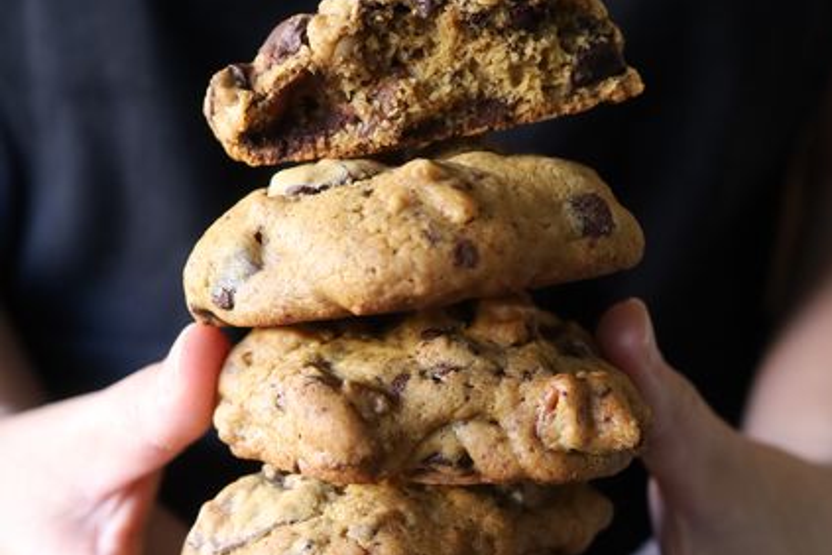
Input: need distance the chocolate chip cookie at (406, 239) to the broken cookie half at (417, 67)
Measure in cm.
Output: 4.1cm
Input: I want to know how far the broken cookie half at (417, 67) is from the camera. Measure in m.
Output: 0.453m
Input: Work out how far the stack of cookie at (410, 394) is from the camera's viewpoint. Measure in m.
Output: 0.452m
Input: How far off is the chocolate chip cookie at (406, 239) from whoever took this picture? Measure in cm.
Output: 43.4cm
